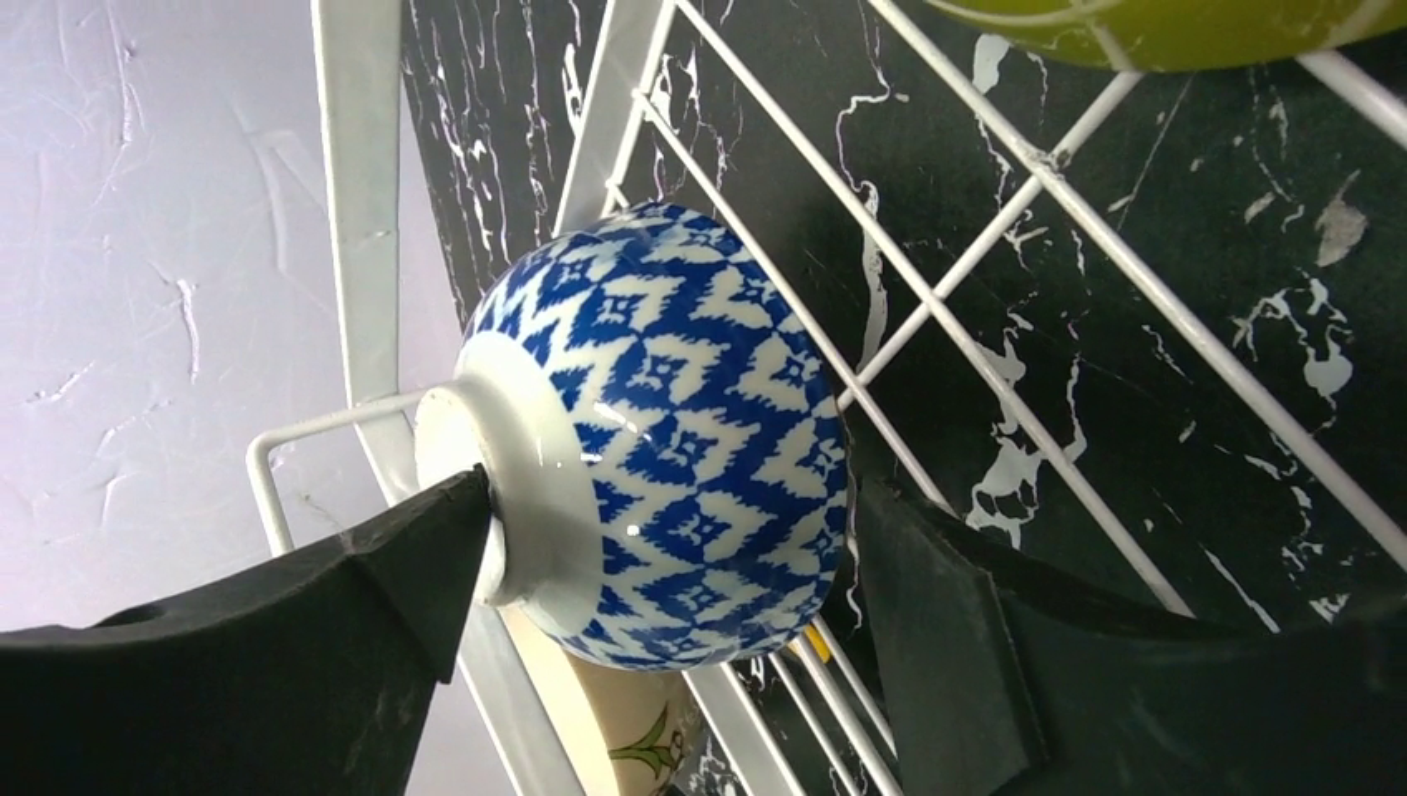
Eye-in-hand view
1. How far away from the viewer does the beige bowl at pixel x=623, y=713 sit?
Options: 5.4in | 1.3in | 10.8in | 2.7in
10.8in
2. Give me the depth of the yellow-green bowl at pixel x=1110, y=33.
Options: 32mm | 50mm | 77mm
77mm
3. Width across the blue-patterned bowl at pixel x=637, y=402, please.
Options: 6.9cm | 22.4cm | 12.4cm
6.9cm
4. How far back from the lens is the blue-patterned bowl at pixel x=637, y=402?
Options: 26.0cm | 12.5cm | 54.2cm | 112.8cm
12.5cm
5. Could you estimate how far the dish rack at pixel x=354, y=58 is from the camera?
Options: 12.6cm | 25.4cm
12.6cm
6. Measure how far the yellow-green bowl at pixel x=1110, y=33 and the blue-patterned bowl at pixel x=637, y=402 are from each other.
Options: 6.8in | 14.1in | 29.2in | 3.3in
3.3in
